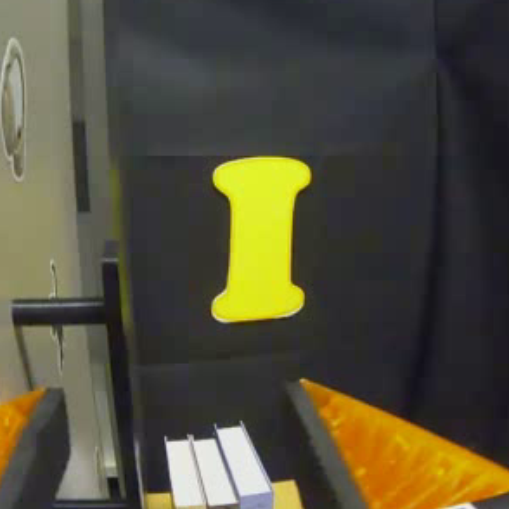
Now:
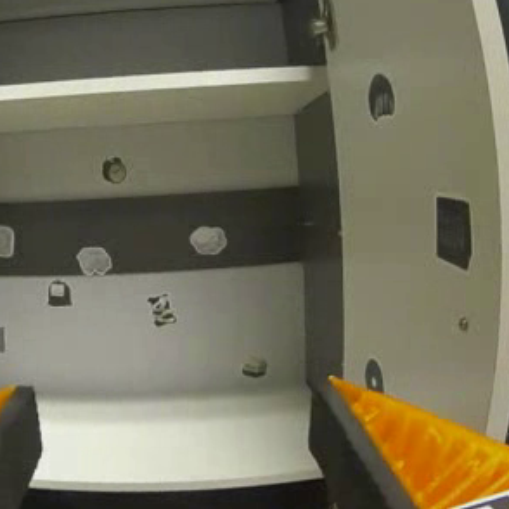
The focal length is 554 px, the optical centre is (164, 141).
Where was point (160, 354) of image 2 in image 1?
out of view
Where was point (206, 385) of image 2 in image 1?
hidden
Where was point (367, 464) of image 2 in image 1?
on the gripper
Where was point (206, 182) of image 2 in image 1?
hidden
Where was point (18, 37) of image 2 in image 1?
out of view
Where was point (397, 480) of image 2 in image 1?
on the gripper
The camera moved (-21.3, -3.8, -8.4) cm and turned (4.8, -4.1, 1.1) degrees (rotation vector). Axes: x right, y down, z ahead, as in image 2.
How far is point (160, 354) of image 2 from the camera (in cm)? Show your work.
In image 1: out of view, so can't triangulate
Depth ≈ 75.0 cm
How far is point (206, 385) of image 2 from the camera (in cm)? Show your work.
In image 1: hidden, so can't triangulate
Depth ≈ 74.8 cm
